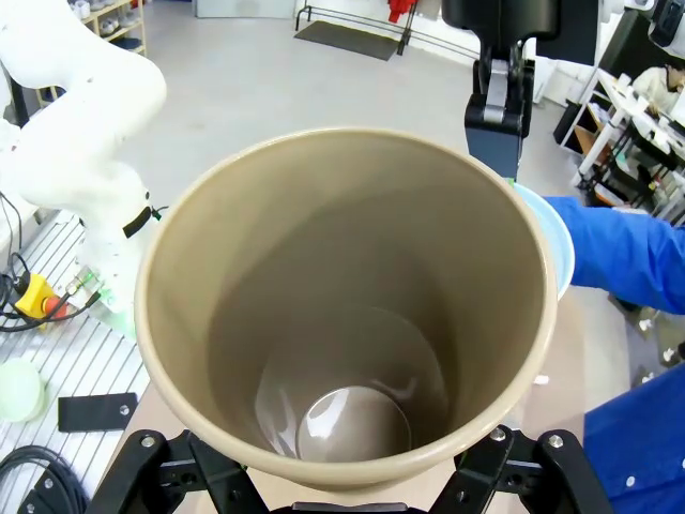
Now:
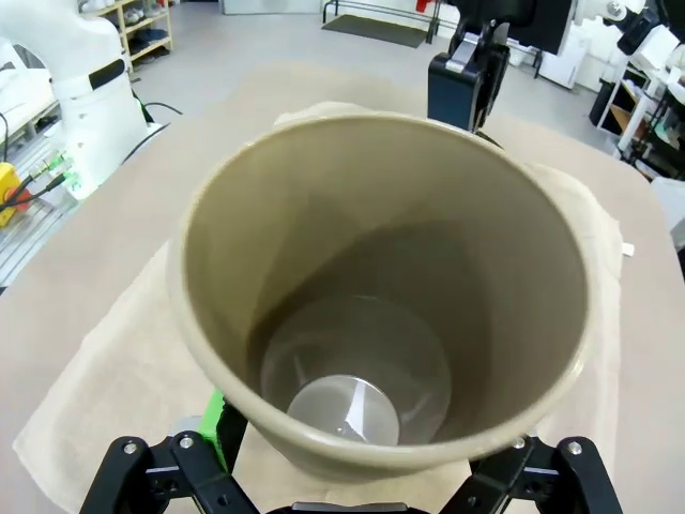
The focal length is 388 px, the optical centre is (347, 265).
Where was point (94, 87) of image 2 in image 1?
[128, 236]
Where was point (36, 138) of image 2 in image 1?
[45, 225]
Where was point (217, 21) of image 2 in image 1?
[190, 25]
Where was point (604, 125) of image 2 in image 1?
[567, 144]
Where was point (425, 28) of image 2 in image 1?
[396, 38]
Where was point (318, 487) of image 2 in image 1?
out of view
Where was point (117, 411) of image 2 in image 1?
out of view
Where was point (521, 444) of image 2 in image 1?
on the gripper
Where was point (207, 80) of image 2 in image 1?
[182, 97]
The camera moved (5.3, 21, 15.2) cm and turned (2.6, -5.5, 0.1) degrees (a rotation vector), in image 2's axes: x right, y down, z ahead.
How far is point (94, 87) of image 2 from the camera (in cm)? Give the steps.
In image 1: (128, 236)
Lens distortion: too large to triangulate
Depth ≈ 38.7 cm
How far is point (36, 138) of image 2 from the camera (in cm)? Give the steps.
In image 1: (45, 225)
Lens distortion: too large to triangulate
Depth ≈ 60.0 cm
